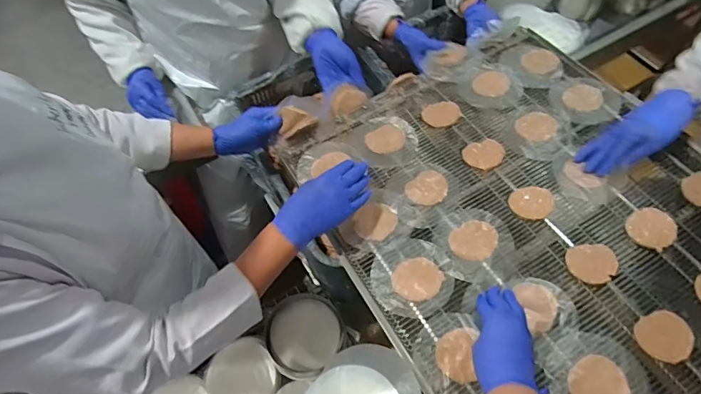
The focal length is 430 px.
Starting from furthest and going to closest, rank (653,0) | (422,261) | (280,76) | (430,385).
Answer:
(653,0) → (280,76) → (422,261) → (430,385)

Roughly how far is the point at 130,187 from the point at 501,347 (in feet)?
1.784

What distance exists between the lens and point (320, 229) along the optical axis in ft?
2.031

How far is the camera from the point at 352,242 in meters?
0.681

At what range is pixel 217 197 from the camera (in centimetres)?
110.7

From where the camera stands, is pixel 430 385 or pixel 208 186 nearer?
pixel 430 385

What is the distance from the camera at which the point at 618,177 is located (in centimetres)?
70.0

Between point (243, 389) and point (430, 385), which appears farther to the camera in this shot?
point (243, 389)

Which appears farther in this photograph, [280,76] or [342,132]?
[280,76]

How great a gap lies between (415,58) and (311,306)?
0.571 metres

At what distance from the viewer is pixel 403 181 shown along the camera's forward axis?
73.9cm

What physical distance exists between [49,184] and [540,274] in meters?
0.652

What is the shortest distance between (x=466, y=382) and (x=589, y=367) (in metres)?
0.159

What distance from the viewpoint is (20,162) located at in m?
0.482

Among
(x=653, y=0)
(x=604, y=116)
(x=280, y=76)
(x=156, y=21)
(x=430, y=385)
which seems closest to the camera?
(x=430, y=385)

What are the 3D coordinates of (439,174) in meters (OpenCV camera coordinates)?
(0.152, -0.039, 0.731)

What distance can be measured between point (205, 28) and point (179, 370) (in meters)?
0.707

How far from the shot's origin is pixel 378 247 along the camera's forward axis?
67.8 cm

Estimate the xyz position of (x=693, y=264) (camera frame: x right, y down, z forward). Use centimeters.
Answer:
(50.5, 10.0, 62.2)

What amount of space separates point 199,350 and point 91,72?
105.0 cm

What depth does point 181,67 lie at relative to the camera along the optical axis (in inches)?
39.88

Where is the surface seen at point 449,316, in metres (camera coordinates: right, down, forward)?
(0.141, 0.170, 0.609)

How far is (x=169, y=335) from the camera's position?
544 mm
